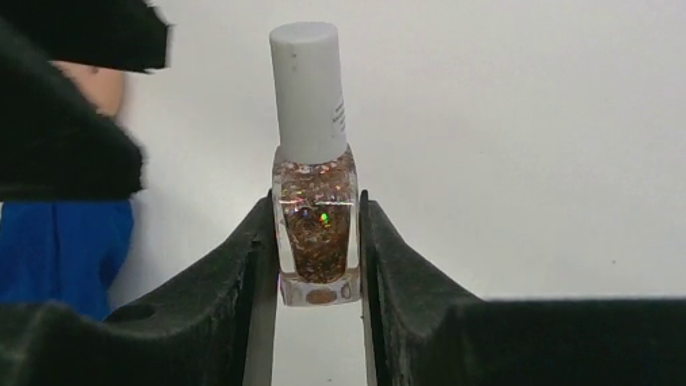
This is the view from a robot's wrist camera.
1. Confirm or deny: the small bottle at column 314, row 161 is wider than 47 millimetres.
No.
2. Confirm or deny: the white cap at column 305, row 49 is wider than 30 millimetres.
No.
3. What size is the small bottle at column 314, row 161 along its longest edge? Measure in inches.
I make the small bottle at column 314, row 161 about 2.6 inches.
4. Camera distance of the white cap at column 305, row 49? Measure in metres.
About 0.112 metres from the camera.
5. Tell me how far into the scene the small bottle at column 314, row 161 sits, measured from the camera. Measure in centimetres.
12.3 centimetres.
